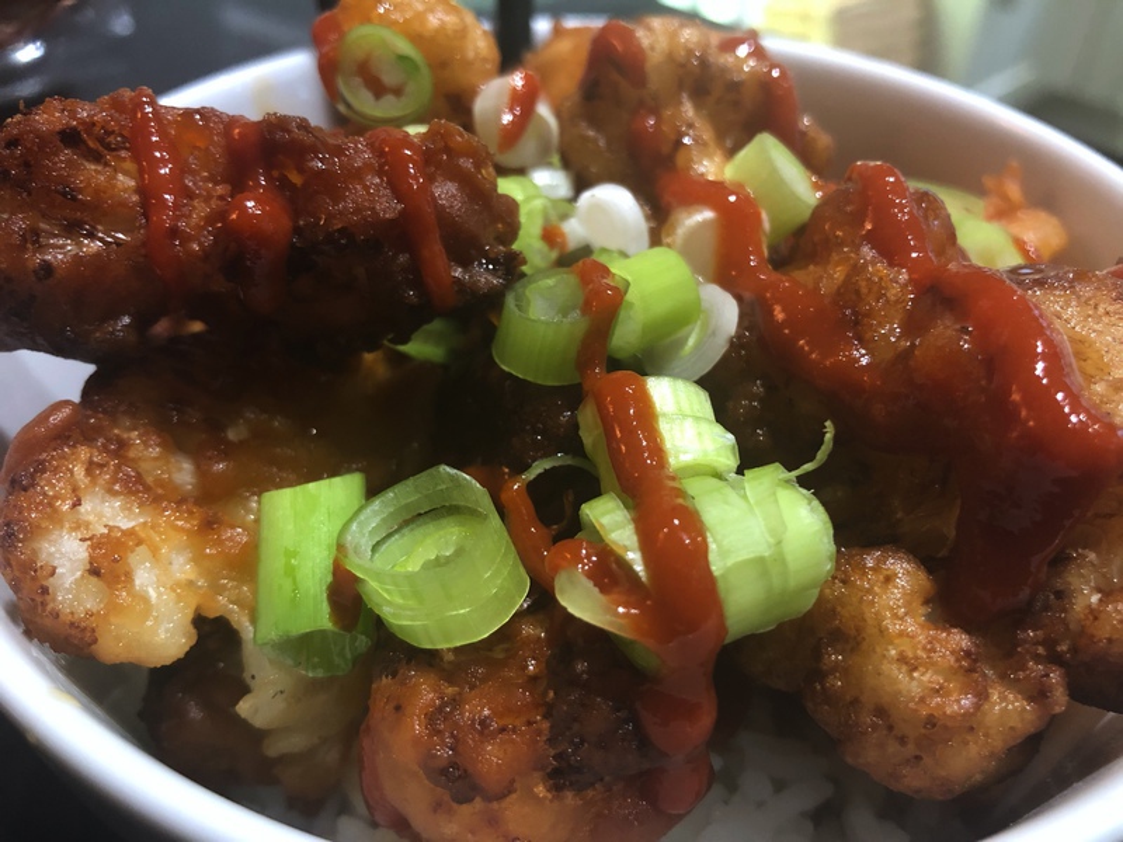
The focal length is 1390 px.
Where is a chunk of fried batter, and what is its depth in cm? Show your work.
Position in the image: (908, 678)
Edge pixels: (788, 622), (1026, 737)
Size in pixels = √((1026 - 788)² + (737 - 622)²) = 264 px
Real size ≈ 2.6 cm
Depth = focal length × real size / size in pixels = 1390 × 2.6 / 264 = 13.7 cm
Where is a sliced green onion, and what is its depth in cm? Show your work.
Position in the image: (740, 552)
Edge pixels: (557, 577), (833, 535)
Size in pixels = √((833 - 557)² + (577 - 535)²) = 279 px
Real size ≈ 2.7 cm
Depth = focal length × real size / size in pixels = 1390 × 2.7 / 279 = 13.5 cm
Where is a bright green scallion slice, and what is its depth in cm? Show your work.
Position in the image: (306, 576)
Edge pixels: (305, 672), (306, 483)
Size in pixels = √((306 - 305)² + (672 - 483)²) = 189 px
Real size ≈ 1.9 cm
Depth = focal length × real size / size in pixels = 1390 × 1.9 / 189 = 14.0 cm
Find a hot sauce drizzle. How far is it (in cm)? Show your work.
Position in the image: (666, 559)
Edge pixels: (577, 264), (695, 803)
Size in pixels = √((695 - 577)² + (803 - 264)²) = 552 px
Real size ≈ 5.3 cm
Depth = focal length × real size / size in pixels = 1390 × 5.3 / 552 = 13.3 cm
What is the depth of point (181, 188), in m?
0.146
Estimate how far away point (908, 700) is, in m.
0.135
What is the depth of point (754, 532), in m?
0.133
